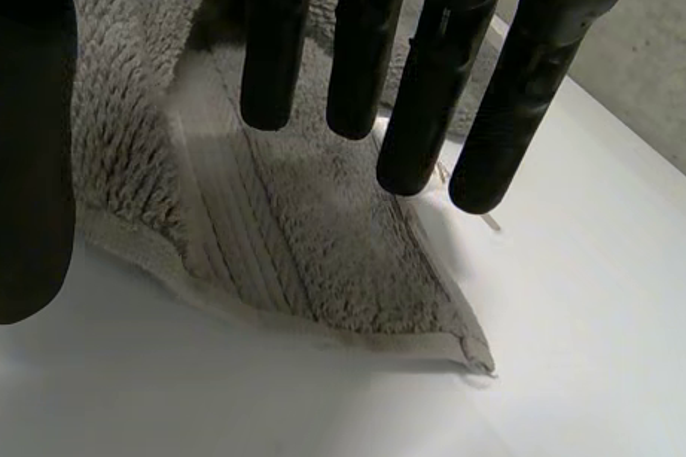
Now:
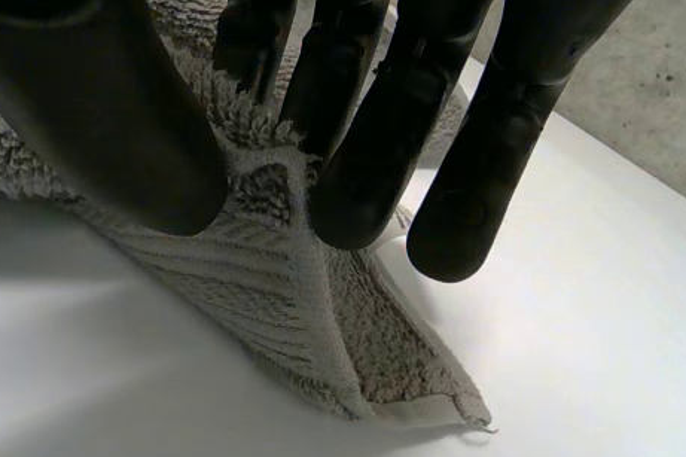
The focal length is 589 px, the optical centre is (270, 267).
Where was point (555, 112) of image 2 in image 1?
[617, 118]
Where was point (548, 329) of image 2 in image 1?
[566, 307]
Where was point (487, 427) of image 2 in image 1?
[490, 373]
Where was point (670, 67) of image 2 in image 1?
out of view
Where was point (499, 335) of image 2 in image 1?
[517, 302]
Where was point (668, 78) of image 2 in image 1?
out of view
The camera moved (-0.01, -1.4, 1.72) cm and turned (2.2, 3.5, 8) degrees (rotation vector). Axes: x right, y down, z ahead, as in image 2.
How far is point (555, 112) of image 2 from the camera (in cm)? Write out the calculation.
In image 1: (617, 118)
Lens distortion: small
With the camera's turn undone = (617, 118) rotated by (-2.2, -3.5, -8) degrees = (546, 104)
Disparity in x = 546 - 555 = -9 px, too small to triangulate
Depth ~ 60.2 cm
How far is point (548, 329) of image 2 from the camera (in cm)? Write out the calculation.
In image 1: (566, 307)
Lens distortion: small
With the camera's turn undone = (566, 307) rotated by (-2.2, -3.5, -8) degrees = (527, 290)
Disparity in y = 290 - 329 = -39 px
Pixels from centre = 290 - 267 = 23 px
Depth = (focal length * move down - pixels from centre * move ahead) / disparity = (589 * (-1.4) - 23 * 1.72) / (-39) = (-824.6 - 39.56) / (-39) = -864.16 / (-39) = 22.2 cm
